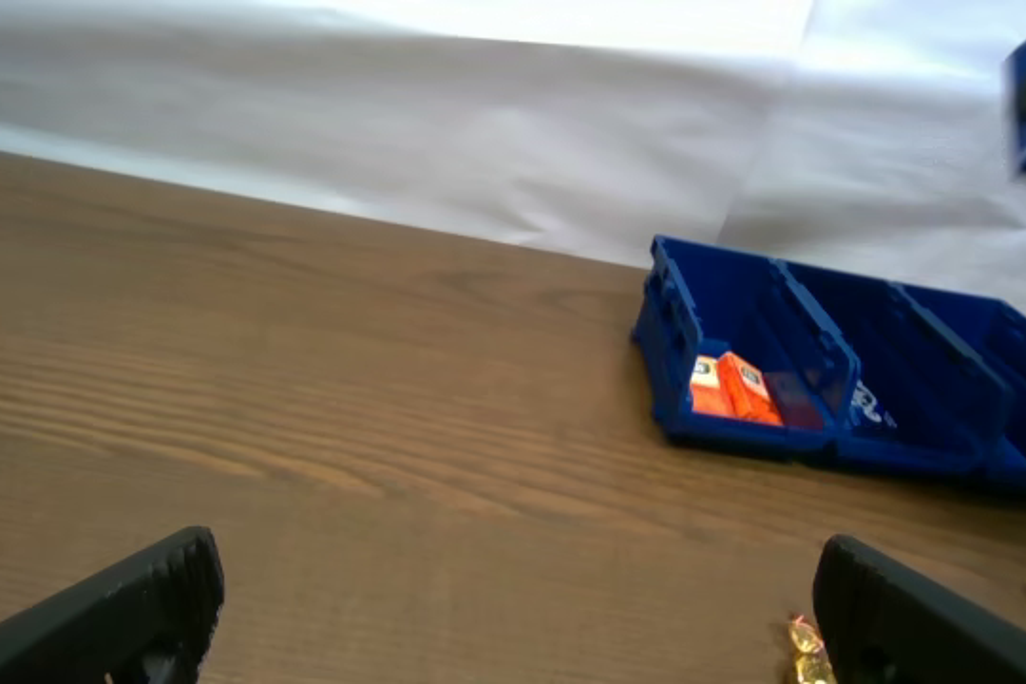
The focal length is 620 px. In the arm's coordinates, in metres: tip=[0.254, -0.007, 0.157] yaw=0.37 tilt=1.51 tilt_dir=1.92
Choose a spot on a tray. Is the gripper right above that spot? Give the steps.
Tray: at (937, 447)
Where the gripper would land: below the picture
Offset right in the picture ≈ 0.302 m
Offset up in the picture ≈ 0.267 m
Picture right, in the arm's axes = (cos(yaw), sin(yaw)) = (cos(0.37), sin(0.37)) = (0.932, 0.362)
Picture up, in the arm's axes = (-sin(yaw), cos(yaw)) = (-0.362, 0.932)
Move = offset right × picture right + offset up × picture up = 0.302 × (0.932, 0.362) + 0.267 × (-0.362, 0.932) = (0.185, 0.358) m
Target = tip + move = (0.254, -0.007) + (0.185, 0.358) = (0.439, 0.351) m
Length of the move = √(0.185² + 0.358²) = 0.403 m
Lined up (within 0.02 m)? 0.403 ≥ 0.02, so no
